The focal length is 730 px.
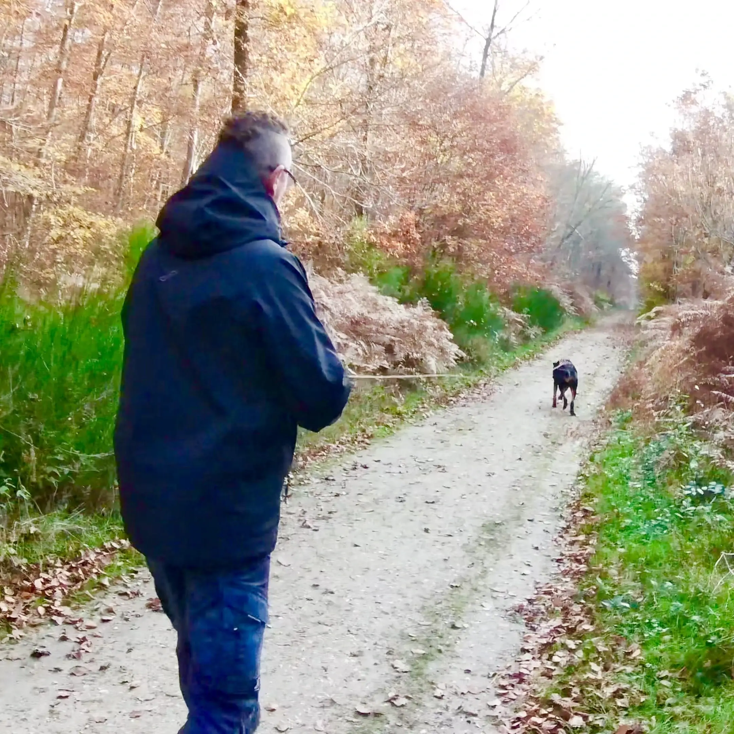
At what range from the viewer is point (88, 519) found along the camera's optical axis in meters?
6.23

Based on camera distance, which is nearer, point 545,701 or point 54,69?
point 545,701

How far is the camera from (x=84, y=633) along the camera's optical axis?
4.83 meters

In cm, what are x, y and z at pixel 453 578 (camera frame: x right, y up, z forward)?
(73, -177, 610)

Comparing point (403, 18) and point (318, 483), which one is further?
point (403, 18)

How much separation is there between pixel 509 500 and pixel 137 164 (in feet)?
37.6

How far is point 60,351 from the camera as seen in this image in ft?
20.4

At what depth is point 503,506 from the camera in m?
8.21

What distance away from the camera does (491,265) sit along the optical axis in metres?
21.0

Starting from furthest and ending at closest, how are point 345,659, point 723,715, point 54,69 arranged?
point 54,69
point 345,659
point 723,715

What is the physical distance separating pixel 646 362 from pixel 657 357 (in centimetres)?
163

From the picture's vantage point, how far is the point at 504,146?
65.2 feet

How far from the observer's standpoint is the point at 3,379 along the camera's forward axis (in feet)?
19.2

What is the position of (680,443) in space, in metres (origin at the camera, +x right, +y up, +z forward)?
(3.62, -0.88, 8.38)

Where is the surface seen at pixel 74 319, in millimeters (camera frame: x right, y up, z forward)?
(-2610, 427, 6488)

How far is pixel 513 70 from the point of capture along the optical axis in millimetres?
29484

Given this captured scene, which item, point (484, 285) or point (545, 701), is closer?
point (545, 701)

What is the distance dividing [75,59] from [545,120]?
24517 mm

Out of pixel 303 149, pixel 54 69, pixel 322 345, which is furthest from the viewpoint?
pixel 54 69

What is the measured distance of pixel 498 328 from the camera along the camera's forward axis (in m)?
21.1

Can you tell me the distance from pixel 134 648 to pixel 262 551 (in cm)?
298

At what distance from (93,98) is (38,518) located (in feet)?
37.1

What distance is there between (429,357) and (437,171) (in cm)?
680
